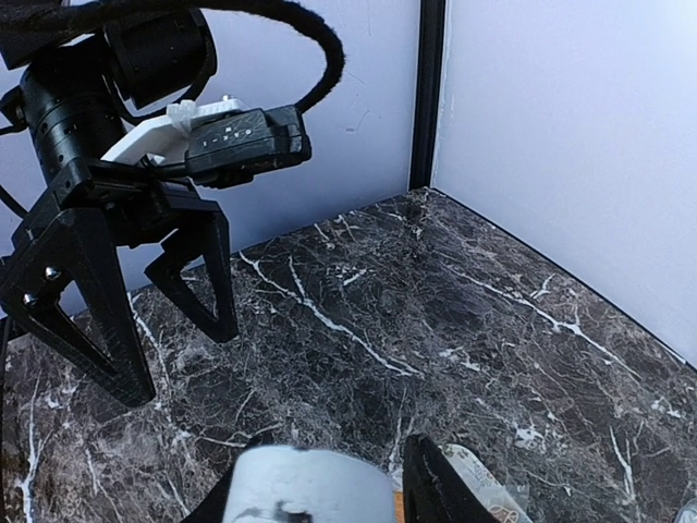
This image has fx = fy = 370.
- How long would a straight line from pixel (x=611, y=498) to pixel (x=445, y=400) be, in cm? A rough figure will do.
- 19 cm
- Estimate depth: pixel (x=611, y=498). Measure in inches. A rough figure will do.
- 8 in
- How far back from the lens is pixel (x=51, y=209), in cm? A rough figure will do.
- 12 cm
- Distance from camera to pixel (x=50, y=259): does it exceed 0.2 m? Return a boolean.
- false
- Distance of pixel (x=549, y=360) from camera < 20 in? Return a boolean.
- true
